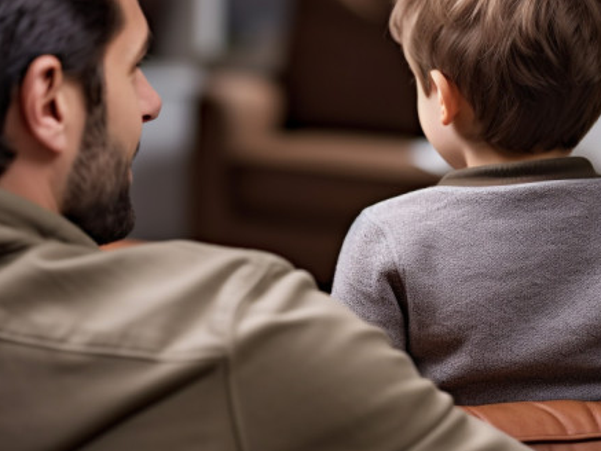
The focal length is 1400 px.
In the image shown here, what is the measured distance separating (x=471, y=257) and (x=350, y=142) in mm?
2815

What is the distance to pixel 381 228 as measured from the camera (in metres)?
1.14

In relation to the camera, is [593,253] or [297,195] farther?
[297,195]

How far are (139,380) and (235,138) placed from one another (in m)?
3.16

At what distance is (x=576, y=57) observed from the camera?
117 centimetres

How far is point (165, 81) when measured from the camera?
478 centimetres

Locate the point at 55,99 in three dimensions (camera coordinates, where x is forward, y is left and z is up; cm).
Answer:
(85, 15, 8)

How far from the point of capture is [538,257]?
1.12 meters

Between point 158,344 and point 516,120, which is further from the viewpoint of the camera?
point 516,120

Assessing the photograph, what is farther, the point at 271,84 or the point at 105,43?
the point at 271,84

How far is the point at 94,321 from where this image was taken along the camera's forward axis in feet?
2.62

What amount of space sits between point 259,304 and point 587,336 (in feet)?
1.33

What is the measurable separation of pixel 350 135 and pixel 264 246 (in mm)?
423

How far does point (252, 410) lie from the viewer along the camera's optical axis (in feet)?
2.58

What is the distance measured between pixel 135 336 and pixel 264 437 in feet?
0.30

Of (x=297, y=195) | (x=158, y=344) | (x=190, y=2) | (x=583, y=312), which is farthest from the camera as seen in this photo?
(x=190, y=2)

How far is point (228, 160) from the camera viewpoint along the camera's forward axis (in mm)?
3942

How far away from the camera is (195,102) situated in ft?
13.2

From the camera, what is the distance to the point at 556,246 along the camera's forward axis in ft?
3.66

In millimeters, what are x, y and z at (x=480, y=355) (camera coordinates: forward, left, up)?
(1130, -144, -104)

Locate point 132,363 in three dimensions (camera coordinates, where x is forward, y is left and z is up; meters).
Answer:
(0.79, 0.09, -0.08)

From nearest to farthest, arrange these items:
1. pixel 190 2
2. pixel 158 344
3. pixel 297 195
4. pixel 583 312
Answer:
pixel 158 344 → pixel 583 312 → pixel 297 195 → pixel 190 2

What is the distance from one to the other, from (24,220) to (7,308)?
2.5 inches
